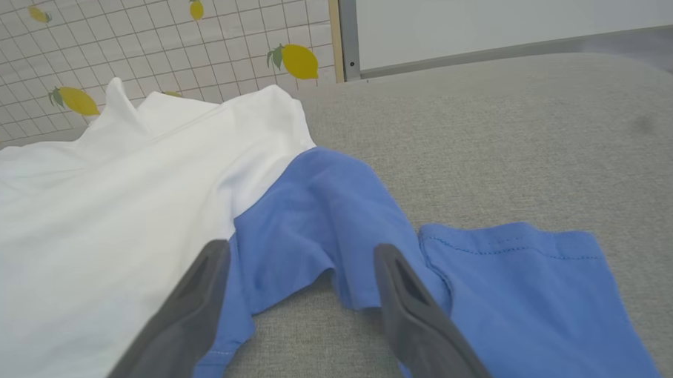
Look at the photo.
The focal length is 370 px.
Question: From the camera's point of view, is the spot at pixel (103,348) more than 0.3 m away? Return a boolean.
Answer: False

Question: What's the z-distance of the spot at pixel (628,313) from the camera? (Unit: metres)
Answer: 0.197 m

Question: distance camera the spot at pixel (247,127)
(Unit: metres)
Answer: 0.338 m

